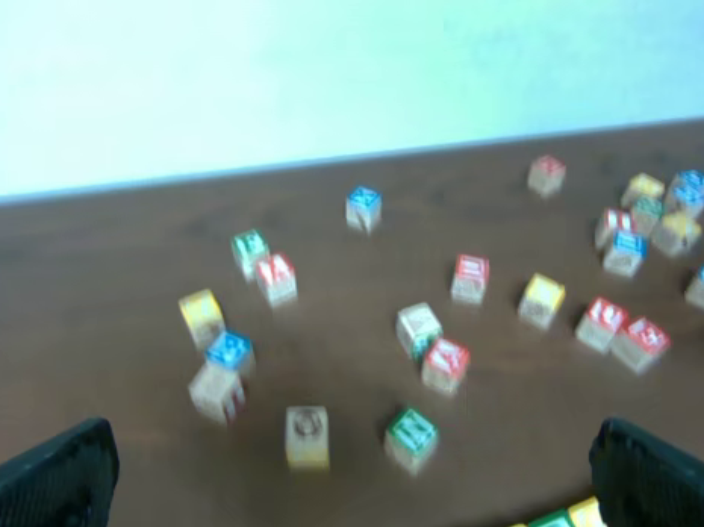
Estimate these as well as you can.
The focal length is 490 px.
Input: If the picture were gradually cropped from its right side, which of the green cube at (556, 523) or the pale wooden cube at (308, 423) would survive longer?
Output: the pale wooden cube
Input: Sorting the pale wooden cube at (308, 423) and the green cube at (556, 523) by pixel x in descending order, which comes first, the pale wooden cube at (308, 423) or the green cube at (556, 523)?
Output: the green cube
